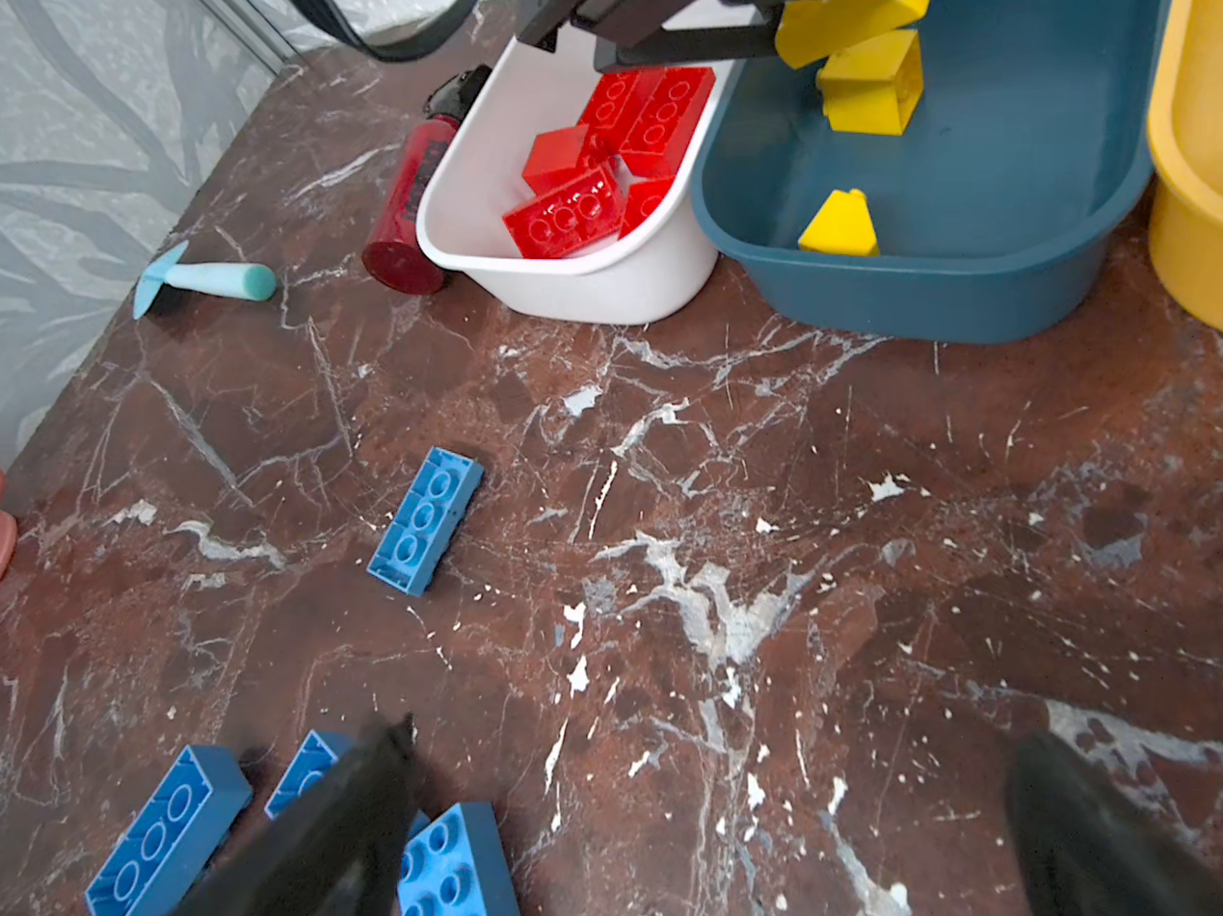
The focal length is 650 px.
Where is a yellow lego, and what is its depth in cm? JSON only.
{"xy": [870, 83], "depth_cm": 30.5}
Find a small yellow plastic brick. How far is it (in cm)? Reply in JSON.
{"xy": [837, 231], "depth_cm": 27.2}
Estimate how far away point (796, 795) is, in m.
0.22
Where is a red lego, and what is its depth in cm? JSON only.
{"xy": [574, 216], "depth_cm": 36.1}
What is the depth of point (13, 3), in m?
0.58
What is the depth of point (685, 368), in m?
0.31
